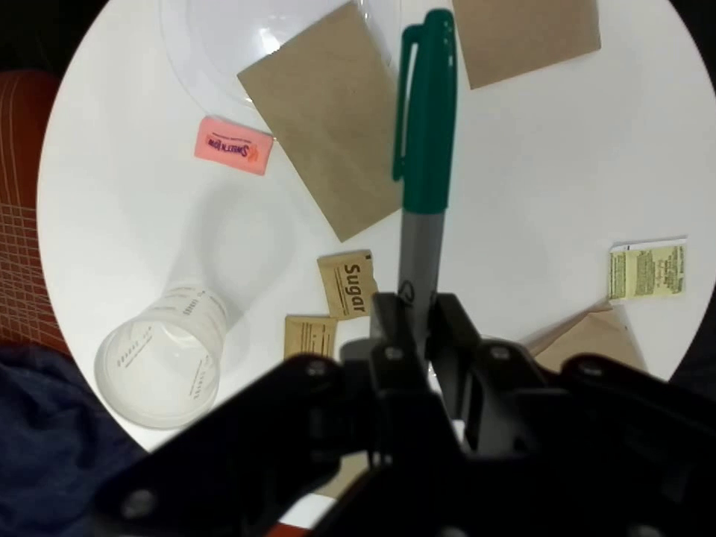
(1) Measured side to side, is the yellow packet larger than 4 inches? Return a boolean.
Solution: False
(2) which one closer to camera, the yellow packet or the green pen?
Solution: The green pen
(3) how far away is the green pen located at (432, 111) from the yellow packet located at (647, 271)
Round it. Spell it out.
Solution: Seventeen inches
